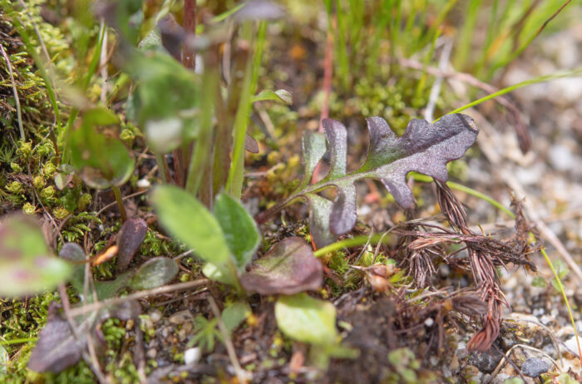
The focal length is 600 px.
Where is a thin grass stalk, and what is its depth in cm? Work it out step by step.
Pixel: (244, 113)
Endpoints: (231, 194), (261, 22)
Apparent span = √((261 - 231)² + (194 - 22)²) = 175 px
Real span ≈ 3.0 cm
Distance = focal length × real span / apparent span = 600 × 3.0 / 175 = 10.3 cm
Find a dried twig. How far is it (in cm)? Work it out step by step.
Pixel: (137, 295)
Endpoints: (71, 312), (209, 280)
Apparent span = √((209 - 71)² + (312 - 280)²) = 142 px
Real span ≈ 2.3 cm
Distance = focal length × real span / apparent span = 600 × 2.3 / 142 = 9.7 cm
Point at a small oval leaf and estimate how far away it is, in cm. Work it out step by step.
Pixel: (285, 269)
Endpoints: (240, 282), (319, 261)
Apparent span = √((319 - 240)² + (282 - 261)²) = 82 px
Real span ≈ 1.4 cm
Distance = focal length × real span / apparent span = 600 × 1.4 / 82 = 10.2 cm
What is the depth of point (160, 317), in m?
0.106
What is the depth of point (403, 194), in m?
0.107
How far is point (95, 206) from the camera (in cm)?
11.8
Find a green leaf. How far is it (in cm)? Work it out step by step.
Pixel: (100, 152)
Endpoints: (86, 112), (110, 186)
Apparent span = √((110 - 86)² + (186 - 112)²) = 78 px
Real span ≈ 1.3 cm
Distance = focal length × real span / apparent span = 600 × 1.3 / 78 = 10.0 cm
